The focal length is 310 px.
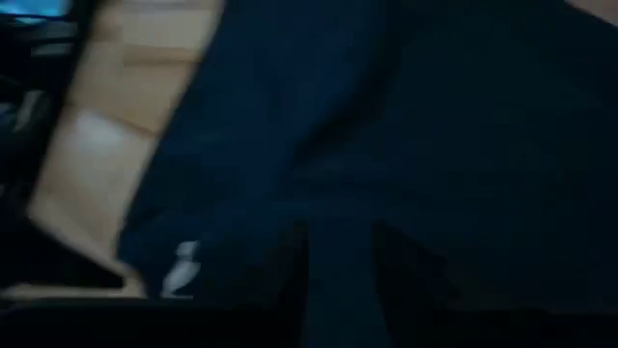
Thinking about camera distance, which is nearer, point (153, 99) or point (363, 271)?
point (363, 271)

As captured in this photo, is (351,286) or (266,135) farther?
(266,135)

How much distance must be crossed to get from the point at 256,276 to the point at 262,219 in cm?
16.3

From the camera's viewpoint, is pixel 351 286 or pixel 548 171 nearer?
pixel 548 171

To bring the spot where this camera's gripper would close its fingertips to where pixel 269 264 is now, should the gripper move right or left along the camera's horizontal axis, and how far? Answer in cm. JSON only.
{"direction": "left", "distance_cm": 2.0}

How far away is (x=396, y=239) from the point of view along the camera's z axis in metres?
0.086

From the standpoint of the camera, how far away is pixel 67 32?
1.531 feet

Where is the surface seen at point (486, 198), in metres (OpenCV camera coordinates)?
(0.088, 0.011, 0.157)

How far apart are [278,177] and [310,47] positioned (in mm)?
101

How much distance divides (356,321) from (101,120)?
15.90 inches

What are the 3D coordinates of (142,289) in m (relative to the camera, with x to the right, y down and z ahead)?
(-0.150, 0.101, 0.278)

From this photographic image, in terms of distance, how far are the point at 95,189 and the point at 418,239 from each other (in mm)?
379

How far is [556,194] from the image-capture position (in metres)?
0.142

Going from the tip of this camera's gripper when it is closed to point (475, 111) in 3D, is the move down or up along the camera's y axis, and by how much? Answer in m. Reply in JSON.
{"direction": "up", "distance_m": 0.053}

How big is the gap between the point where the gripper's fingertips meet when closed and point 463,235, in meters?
0.083

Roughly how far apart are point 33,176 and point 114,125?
0.209m

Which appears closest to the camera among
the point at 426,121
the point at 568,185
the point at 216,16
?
the point at 568,185

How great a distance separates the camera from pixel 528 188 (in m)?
0.149

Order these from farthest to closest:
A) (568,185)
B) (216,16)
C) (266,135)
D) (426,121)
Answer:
(216,16) → (266,135) → (426,121) → (568,185)

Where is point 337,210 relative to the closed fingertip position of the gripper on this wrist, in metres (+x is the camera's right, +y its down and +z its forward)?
(0.006, 0.003, 0.088)

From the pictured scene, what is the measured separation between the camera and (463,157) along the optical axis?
16.6cm

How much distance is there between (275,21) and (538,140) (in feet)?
0.690

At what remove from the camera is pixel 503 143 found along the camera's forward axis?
0.518ft

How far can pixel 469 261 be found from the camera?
0.154m

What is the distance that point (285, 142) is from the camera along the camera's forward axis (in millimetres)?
230

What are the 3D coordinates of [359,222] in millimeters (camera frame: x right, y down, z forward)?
(29, 28, 188)

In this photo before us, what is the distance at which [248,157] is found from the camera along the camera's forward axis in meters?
0.248
